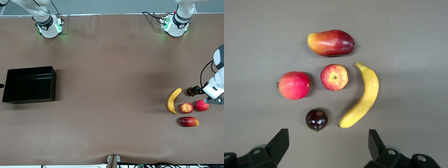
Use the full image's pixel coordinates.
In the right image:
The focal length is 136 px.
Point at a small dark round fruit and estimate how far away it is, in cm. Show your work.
Location: (316, 119)
Edge pixels: (305, 120), (327, 120)
Apparent size = 327 - 305 = 22 px
Real size ≈ 5.9 cm
Distance from the camera = focal length · real size / apparent size = 136 · 5.9 / 22 = 36.5 cm
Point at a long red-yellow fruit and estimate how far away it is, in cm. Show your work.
Location: (331, 42)
Edge pixels: (308, 45), (354, 40)
Apparent size = √((354 - 308)² + (45 - 40)²) = 46 px
Real size ≈ 11.7 cm
Distance from the camera = focal length · real size / apparent size = 136 · 11.7 / 46 = 34.6 cm
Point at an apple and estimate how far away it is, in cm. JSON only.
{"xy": [334, 77], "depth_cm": 33.3}
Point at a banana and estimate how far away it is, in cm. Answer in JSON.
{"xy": [362, 98], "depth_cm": 37.1}
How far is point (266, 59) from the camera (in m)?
0.392
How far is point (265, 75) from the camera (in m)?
0.397
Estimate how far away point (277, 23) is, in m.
0.380
